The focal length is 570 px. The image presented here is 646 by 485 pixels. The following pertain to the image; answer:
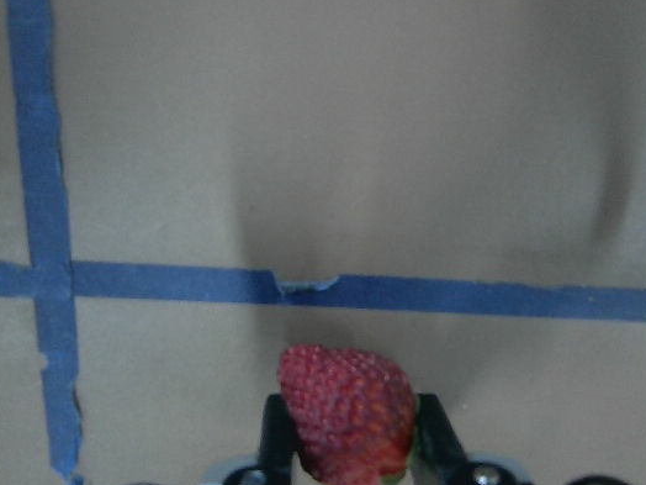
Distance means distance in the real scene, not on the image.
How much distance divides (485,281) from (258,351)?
0.201 feet

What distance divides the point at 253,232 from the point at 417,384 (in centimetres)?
6.3

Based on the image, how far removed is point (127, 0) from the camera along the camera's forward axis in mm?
115

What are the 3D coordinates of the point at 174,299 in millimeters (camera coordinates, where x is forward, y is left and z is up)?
(143, 37, -14)

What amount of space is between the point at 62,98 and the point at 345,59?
62 mm

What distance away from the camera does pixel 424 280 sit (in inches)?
5.75

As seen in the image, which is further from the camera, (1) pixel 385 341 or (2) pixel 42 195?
(1) pixel 385 341

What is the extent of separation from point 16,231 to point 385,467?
0.100 meters

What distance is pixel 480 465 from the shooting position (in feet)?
0.386

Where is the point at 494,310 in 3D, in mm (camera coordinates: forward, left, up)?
(151, -45, -18)

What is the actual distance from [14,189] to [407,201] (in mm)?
91

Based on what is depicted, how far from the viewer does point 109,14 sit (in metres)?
0.115

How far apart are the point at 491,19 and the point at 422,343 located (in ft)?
0.268

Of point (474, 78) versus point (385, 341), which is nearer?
point (474, 78)

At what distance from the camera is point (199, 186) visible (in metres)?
0.132

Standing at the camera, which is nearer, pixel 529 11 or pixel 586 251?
pixel 529 11

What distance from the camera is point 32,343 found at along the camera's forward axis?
0.475 ft

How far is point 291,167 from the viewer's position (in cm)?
13.2

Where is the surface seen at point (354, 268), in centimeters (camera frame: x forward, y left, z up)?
(14.3, -0.8, -0.6)

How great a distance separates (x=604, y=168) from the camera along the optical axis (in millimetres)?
138

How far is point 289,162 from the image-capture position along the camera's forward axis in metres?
0.131
